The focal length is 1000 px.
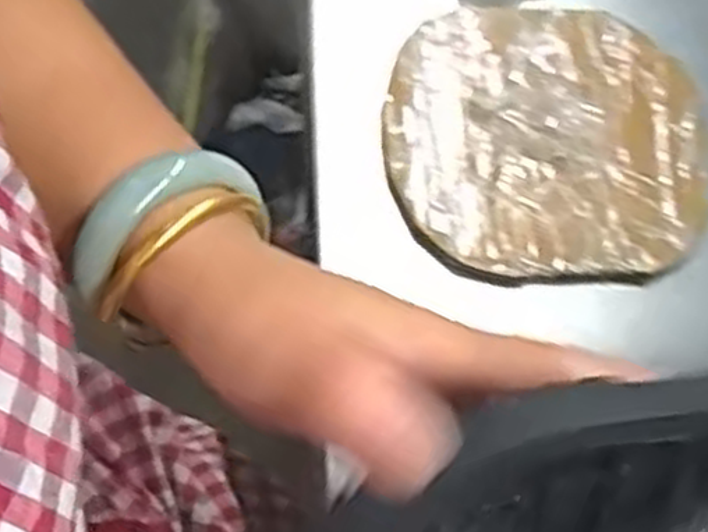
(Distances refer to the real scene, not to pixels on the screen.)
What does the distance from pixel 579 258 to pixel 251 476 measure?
0.214 m

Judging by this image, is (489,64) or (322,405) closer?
(322,405)

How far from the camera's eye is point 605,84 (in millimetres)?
486

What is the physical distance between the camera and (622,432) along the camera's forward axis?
23.4 centimetres

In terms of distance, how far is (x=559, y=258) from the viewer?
17.29 inches

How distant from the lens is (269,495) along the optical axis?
530 millimetres

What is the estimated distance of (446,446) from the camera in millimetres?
231

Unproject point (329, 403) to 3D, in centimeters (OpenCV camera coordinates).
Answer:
(-0.6, 3.4, 24.4)

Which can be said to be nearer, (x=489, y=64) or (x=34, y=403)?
(x=34, y=403)

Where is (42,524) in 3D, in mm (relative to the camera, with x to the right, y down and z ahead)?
(-79, 65, 251)

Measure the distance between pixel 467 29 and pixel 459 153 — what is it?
75 mm

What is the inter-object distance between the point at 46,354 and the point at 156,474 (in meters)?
0.226

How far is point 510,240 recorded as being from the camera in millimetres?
442

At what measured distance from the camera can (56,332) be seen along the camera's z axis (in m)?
0.269

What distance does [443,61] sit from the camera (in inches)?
18.61

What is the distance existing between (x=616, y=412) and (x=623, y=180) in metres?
0.246

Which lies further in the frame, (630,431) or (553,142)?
(553,142)

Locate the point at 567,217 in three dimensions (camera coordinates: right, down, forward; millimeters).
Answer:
(96, -21, 449)

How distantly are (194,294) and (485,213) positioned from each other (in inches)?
7.44

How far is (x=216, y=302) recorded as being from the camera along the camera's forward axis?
28.0 centimetres

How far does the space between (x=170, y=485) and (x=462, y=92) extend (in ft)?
0.756
